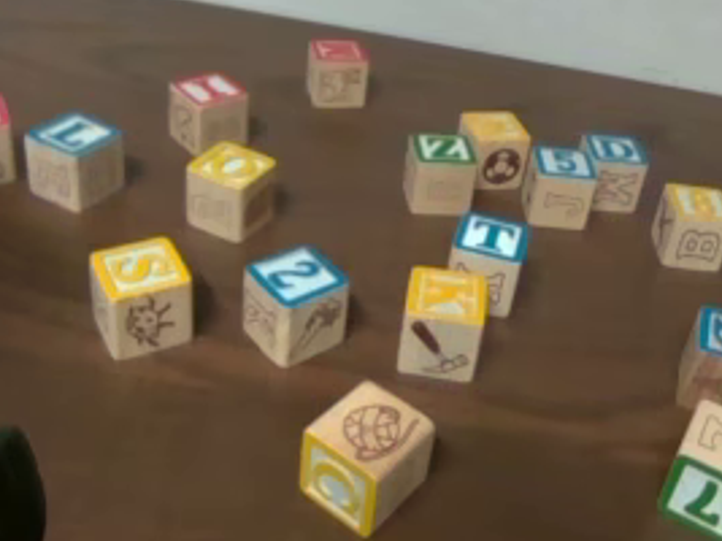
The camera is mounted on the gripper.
1. Which of the green block at (709, 501) or the pale block at (296, 282) would a right-to-left scan of the image pass over second?
A: the green block B: the pale block
B
2. Of two statements, 'the green block at (709, 501) is left of the centre' and 'the green block at (709, 501) is right of the centre', which is false, the first or the second?
A: the second B: the first
B
3. For a loop over y counting down from height-1 in top-left-origin pixel coordinates, which is reached first, the pale block at (296, 282) or the green block at (709, 501)?
A: the pale block B: the green block
B
